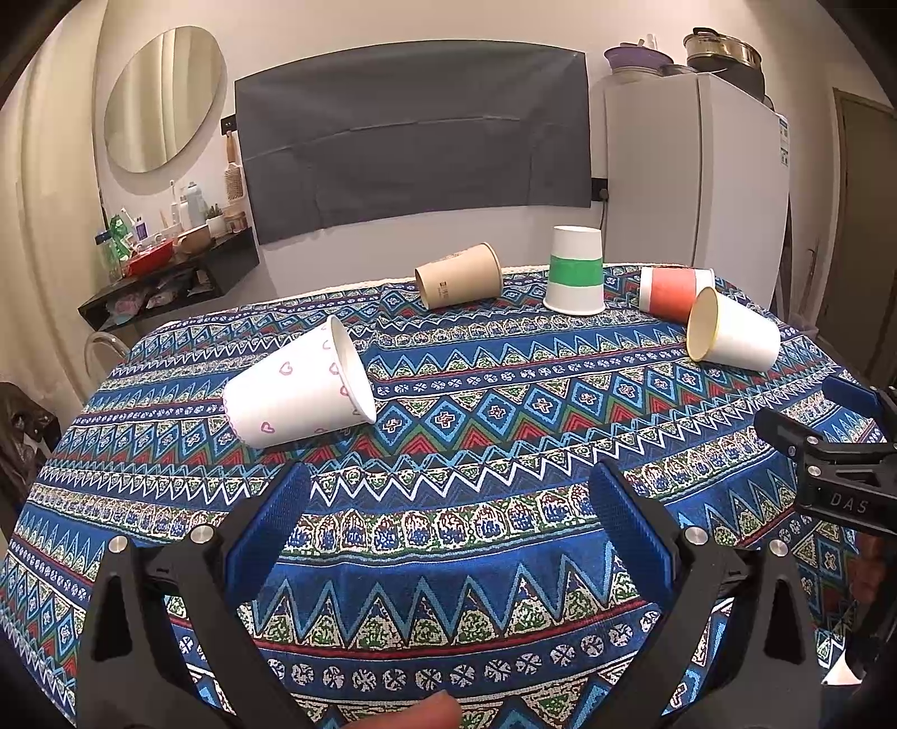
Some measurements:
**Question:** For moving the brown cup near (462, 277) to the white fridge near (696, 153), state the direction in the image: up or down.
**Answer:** Up

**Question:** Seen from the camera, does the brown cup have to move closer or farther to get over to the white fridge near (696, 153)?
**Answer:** Farther

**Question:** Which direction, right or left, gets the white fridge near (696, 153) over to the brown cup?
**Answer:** Left

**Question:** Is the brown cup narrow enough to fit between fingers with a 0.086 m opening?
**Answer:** Yes

